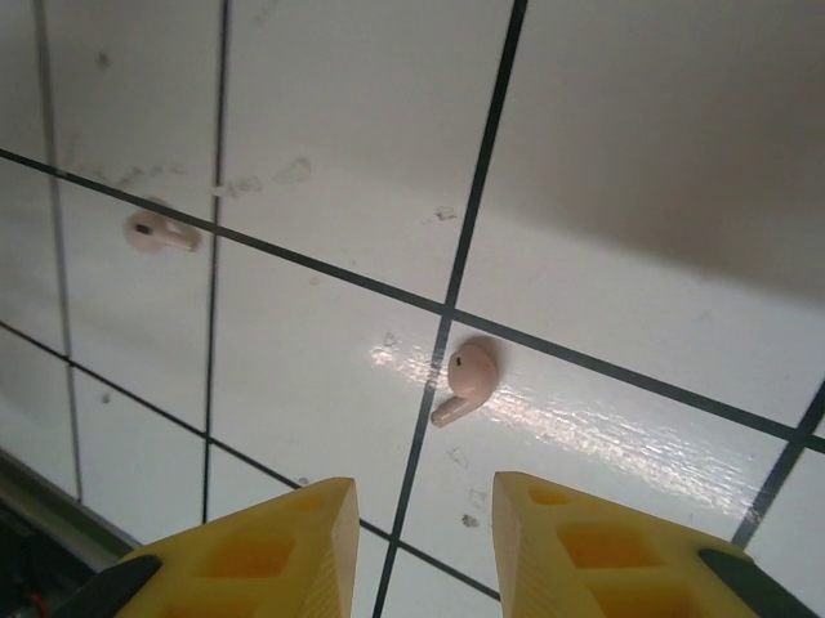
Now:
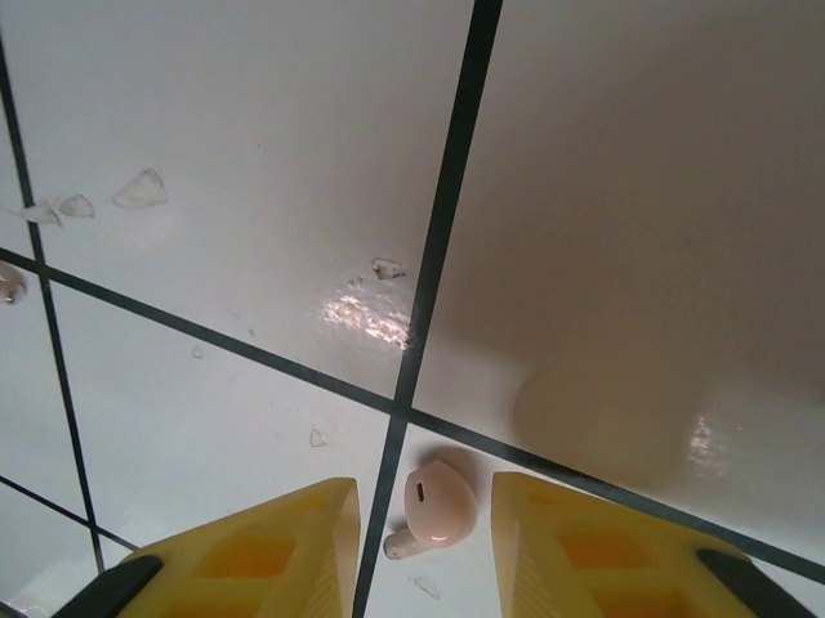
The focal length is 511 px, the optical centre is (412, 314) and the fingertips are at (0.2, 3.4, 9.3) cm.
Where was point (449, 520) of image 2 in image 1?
[477, 380]
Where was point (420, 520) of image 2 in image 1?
[458, 378]
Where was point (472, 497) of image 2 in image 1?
[494, 370]
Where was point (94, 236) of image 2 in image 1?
[258, 203]
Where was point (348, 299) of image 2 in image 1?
[419, 236]
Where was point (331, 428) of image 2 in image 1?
[400, 329]
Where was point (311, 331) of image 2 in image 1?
[393, 259]
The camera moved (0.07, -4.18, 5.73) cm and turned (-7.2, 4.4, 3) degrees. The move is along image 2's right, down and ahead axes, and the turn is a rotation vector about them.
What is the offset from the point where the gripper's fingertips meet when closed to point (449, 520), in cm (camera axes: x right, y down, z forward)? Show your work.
Match in image 1: (477, 380)
Lens distortion: small
With the camera's turn undone = (477, 380) rotated by (7.2, -4.4, -3) degrees = (439, 313)
Shift in y = 313 - 520 = -207 px
Pixels from centre = 313 - 314 = -1 px
Depth = (focal length · move down - pixels from centre · move ahead) / shift = (511 · (-4.18) - (-1) · 5.73) / (-207) = (-2135.98 - (-5.73)) / (-207) = -2130.25 / (-207) = 10.3 cm
Right of the camera = (x - centre x) · depth / focal length = (449 - 412) · 10.3 / 511 = 0.7 cm
Down from the camera = (y - centre y) · depth / focal length = (520 - 314) · 10.3 / 511 = 4.2 cm
From the fingertips = (right, down, depth) - fingertips = (0.7, 4.2, 10.3) - (0.2, 3.4, 9.3) = (0.5, 0.8, 1.0) cm
Between the fingers? maybe
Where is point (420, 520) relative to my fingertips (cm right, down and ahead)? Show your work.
Match in image 1: (458, 378)
Lens distortion: small
With the camera's turn undone = (458, 378) rotated by (7.2, -4.4, -3) degrees = (420, 312)
Shift in y = 312 - 520 = -208 px
Pixels from centre = 312 - 314 = -2 px
Depth = (focal length · move down - pixels from centre · move ahead) / shift = (511 · (-4.18) - (-2) · 5.73) / (-208) = (-2135.98 - (-11.46)) / (-208) = -2124.52 / (-208) = 10.2 cm
Right of the camera = (x - centre x) · depth / focal length = (420 - 412) · 10.2 / 511 = 0.2 cm
Down from the camera = (y - centre y) · depth / focal length = (520 - 314) · 10.2 / 511 = 4.1 cm
From the fingertips = (right, down, depth) - fingertips = (0.2, 4.1, 10.2) - (0.2, 3.4, 9.3) = (0.0, 0.7, 0.9) cm
Between the fingers? maybe
